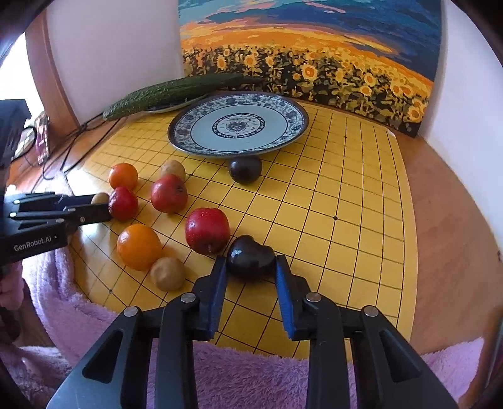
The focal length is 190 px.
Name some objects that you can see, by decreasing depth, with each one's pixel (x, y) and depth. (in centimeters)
blue and white plate: [165, 108]; 26.6 cm
green cucumber: [192, 87]; 25.4 cm
blue and white plate: [235, 124]; 23.1 cm
orange fruit: [124, 174]; 16.1 cm
yellow grid board: [335, 200]; 16.0 cm
brown kiwi: [172, 166]; 16.0 cm
red apple: [169, 194]; 14.0 cm
red apple: [123, 204]; 14.0 cm
red apple: [207, 231]; 11.6 cm
orange fruit: [139, 246]; 11.1 cm
brown kiwi: [167, 273]; 10.8 cm

